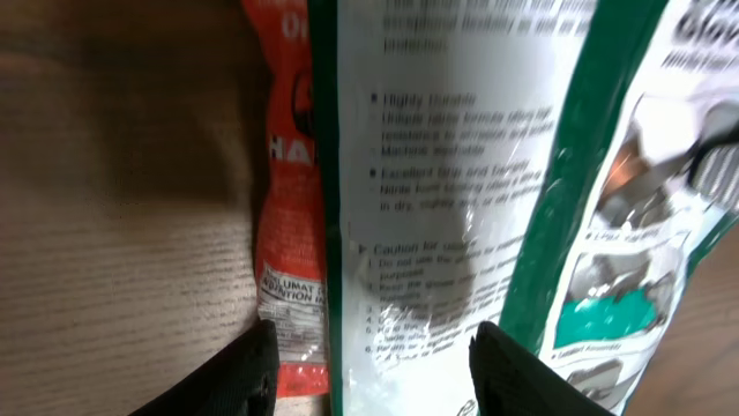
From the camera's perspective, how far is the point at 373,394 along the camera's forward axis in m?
0.130

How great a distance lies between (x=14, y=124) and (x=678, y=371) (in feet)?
1.207

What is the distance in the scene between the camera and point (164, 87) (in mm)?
108

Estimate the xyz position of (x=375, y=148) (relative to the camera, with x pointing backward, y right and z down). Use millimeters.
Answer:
(-94, 1, -15)

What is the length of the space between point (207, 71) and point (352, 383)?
108 mm

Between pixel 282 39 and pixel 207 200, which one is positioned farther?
pixel 207 200

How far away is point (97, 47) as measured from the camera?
100mm

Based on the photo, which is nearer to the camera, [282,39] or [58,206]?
[282,39]

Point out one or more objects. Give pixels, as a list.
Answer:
- package (463, 208)

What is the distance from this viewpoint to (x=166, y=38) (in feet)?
0.344

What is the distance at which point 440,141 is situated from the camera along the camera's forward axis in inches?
3.77

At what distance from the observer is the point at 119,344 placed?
4.90 inches

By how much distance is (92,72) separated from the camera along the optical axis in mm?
101

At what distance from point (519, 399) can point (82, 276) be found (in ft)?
0.415

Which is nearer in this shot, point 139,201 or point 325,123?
point 325,123

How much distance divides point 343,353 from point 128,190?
0.082 m

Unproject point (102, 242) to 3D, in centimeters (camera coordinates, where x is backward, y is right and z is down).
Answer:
(-11.4, -8.3, 1.0)

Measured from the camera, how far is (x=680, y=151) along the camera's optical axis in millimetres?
119
